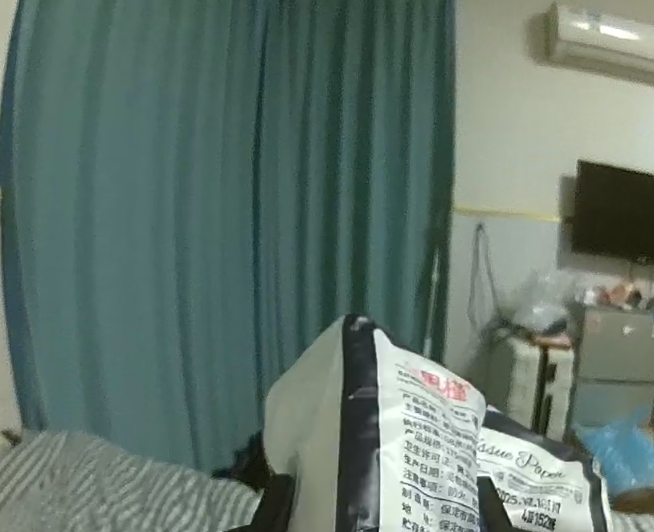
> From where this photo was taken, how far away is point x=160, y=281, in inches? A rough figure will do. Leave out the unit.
60
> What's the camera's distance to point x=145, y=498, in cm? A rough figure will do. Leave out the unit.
65
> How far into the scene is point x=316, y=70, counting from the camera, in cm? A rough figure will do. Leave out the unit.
231
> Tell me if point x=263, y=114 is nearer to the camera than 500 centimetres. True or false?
true
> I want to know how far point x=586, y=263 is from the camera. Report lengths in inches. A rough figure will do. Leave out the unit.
81
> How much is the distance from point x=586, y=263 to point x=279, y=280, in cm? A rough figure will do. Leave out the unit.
144
